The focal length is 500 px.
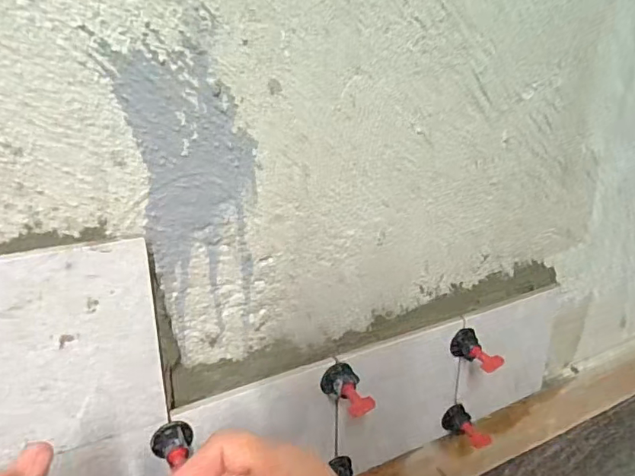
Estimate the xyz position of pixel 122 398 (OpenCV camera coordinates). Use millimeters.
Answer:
(-139, 114, 355)

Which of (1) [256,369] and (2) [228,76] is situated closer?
(2) [228,76]

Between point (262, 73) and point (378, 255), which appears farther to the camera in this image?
point (378, 255)

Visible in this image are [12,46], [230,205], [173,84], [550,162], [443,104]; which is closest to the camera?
[12,46]

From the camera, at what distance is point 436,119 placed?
0.432m

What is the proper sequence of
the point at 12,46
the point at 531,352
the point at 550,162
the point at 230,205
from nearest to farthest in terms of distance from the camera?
the point at 12,46, the point at 230,205, the point at 550,162, the point at 531,352

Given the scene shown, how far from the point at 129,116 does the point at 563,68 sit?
1.323ft

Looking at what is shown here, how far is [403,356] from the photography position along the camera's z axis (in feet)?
1.590

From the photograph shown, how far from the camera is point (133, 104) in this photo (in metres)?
0.315

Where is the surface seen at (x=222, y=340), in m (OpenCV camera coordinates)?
(-0.077, 0.083, 0.407)

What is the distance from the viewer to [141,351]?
352 mm

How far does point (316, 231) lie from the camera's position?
1.365 feet

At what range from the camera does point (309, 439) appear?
45.9 cm

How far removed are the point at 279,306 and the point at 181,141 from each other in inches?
6.35

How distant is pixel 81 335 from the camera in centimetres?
32.7

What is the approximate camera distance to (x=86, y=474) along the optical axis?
0.358 m

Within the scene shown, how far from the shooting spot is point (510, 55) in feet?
1.468

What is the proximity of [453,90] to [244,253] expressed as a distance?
0.226 metres

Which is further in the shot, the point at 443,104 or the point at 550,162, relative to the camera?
the point at 550,162

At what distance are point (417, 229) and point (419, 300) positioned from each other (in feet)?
0.259

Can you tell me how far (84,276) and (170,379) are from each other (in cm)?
11.9

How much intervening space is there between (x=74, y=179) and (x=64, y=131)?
0.098 feet

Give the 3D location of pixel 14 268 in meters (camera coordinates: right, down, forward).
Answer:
(-0.179, 0.018, 0.296)
